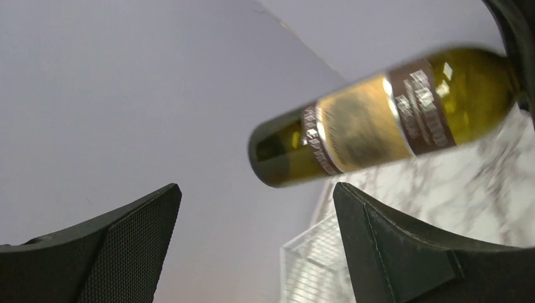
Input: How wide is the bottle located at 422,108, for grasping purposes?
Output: 63 mm
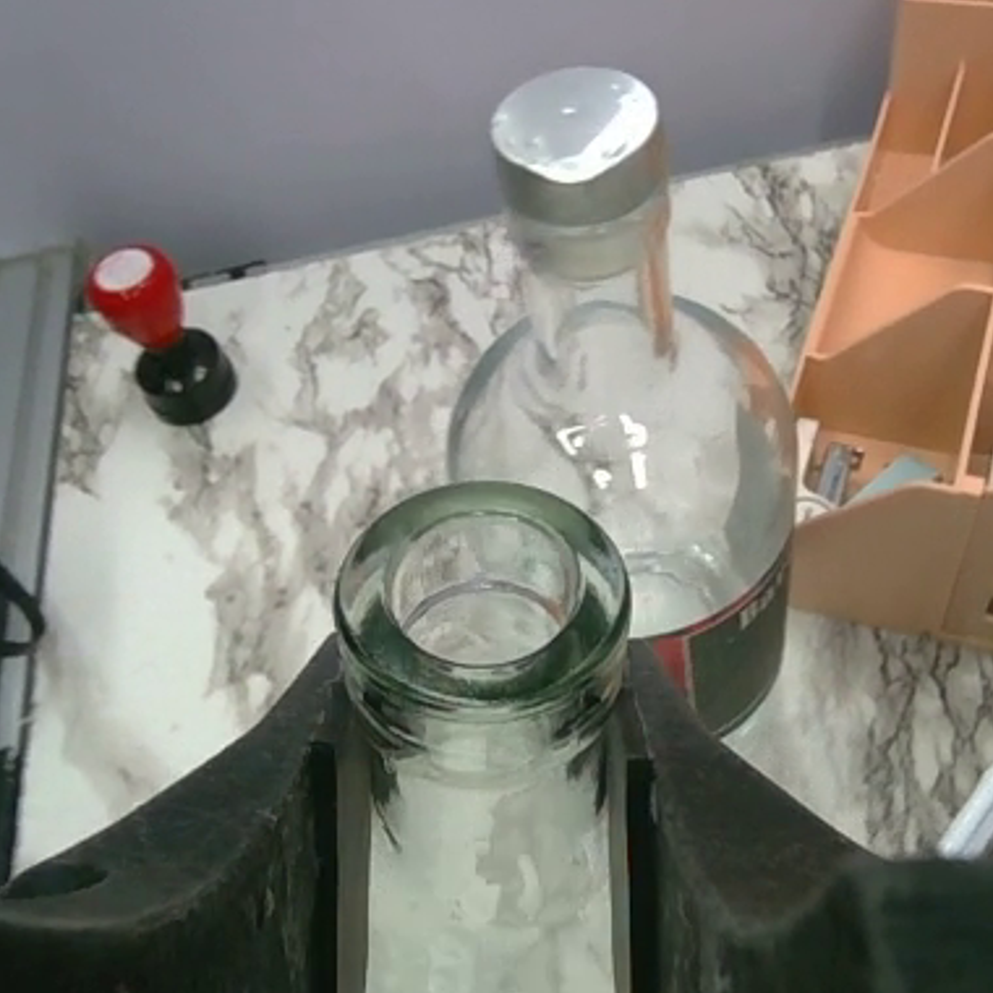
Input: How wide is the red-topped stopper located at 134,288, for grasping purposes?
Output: 42 mm
